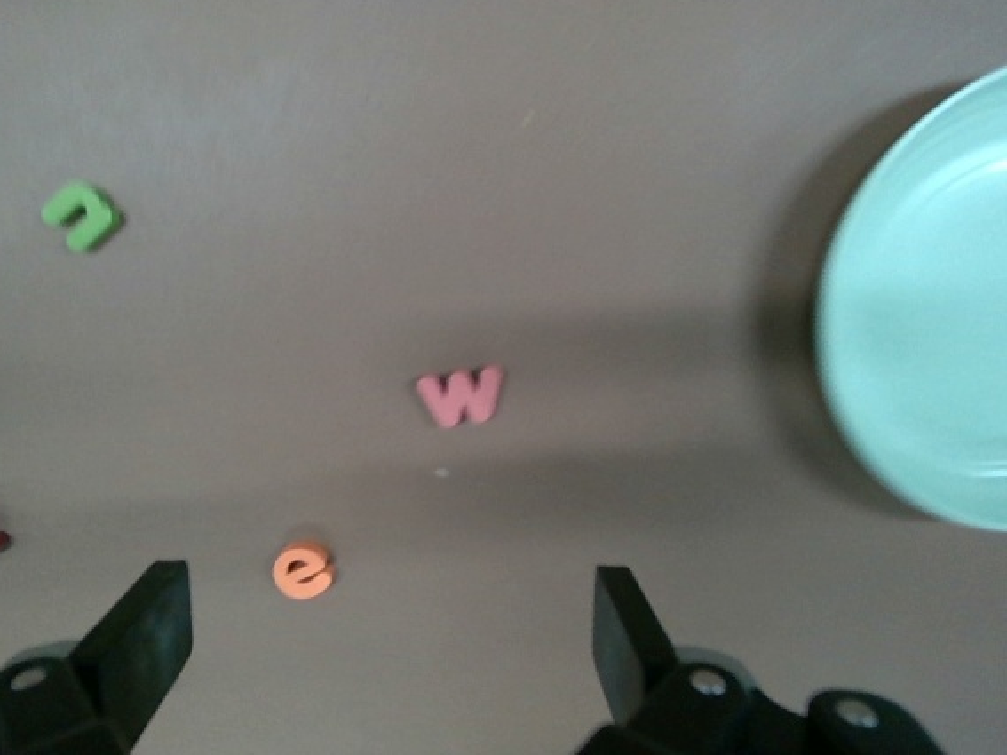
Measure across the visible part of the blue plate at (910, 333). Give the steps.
Actual size: about 15.4 cm
Edges: (911, 130), (911, 501)
Size in pixels = 501 - 130 = 371 px
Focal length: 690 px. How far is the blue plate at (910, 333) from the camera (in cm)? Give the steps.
Distance from the camera = focal length * actual size / size in pixels = 690 * 15.4 / 371 = 28.6 cm
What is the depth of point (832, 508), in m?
0.319
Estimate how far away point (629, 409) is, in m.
0.311
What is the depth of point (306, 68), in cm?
28.7
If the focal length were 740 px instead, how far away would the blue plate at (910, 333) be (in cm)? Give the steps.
Distance from the camera = focal length * actual size / size in pixels = 740 * 15.4 / 371 = 30.7 cm
